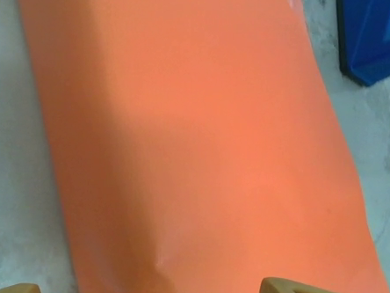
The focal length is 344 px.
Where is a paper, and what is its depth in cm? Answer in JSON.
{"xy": [192, 137], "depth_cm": 13.6}
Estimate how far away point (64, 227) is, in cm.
17.5
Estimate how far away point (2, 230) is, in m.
0.158
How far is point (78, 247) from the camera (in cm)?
15.9
